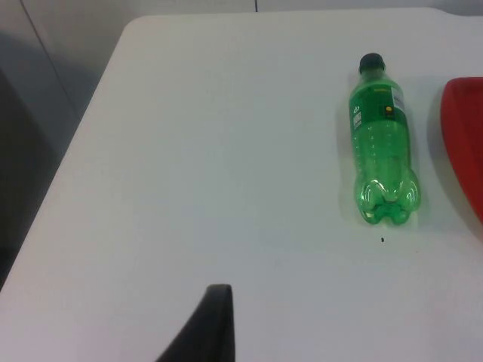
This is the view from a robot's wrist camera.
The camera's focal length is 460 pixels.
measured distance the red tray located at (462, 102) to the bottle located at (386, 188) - 0.201 m
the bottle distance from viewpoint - 0.444 m
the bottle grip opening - 0.057 m
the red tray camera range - 0.561 m
